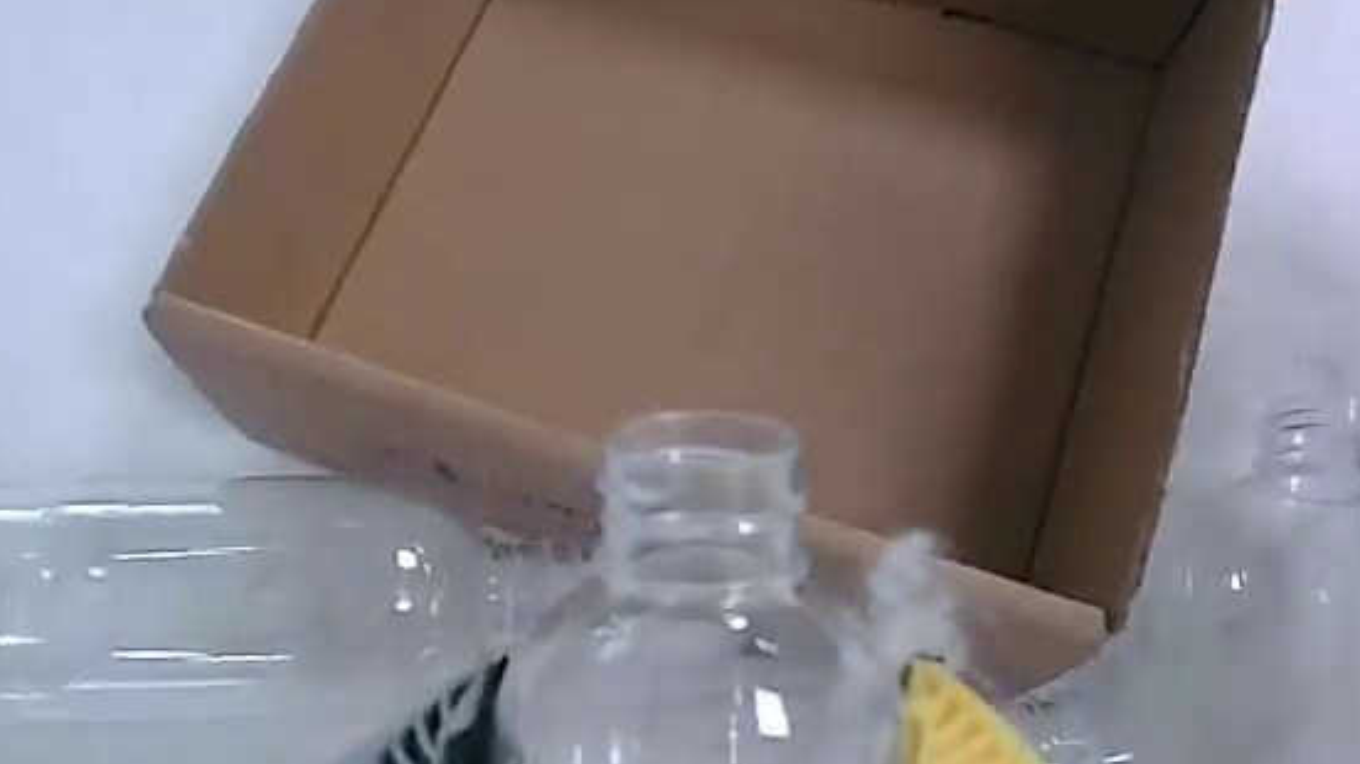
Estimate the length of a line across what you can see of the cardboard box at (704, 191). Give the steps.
True span ≈ 16.2 cm
Opposite edges: (271, 81), (1202, 318)
Span in pixels = √((1202 - 271)² + (318 - 81)²) = 961 px
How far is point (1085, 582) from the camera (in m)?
0.178
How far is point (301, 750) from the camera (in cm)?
20.2
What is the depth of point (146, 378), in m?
0.228
